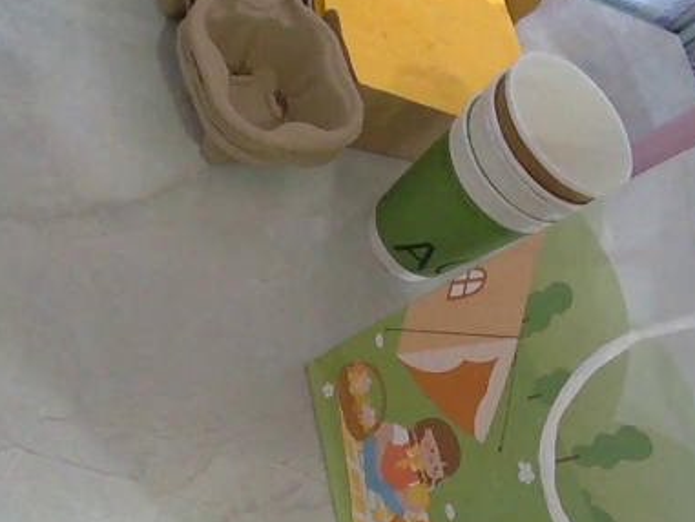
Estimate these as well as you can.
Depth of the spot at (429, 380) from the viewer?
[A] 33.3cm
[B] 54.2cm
A
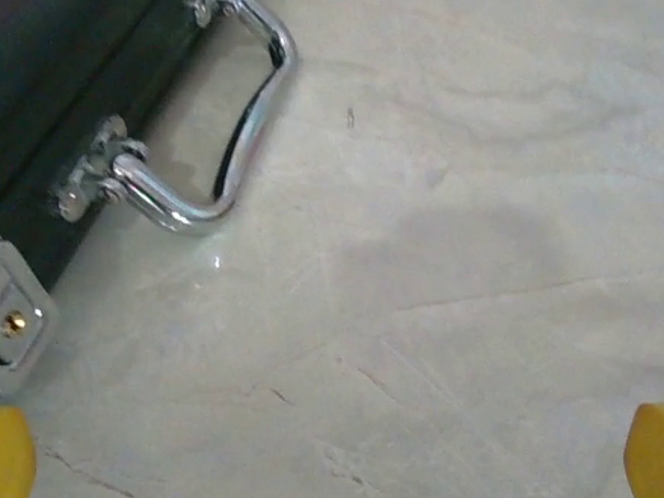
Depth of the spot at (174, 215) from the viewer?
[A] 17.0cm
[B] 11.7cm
A
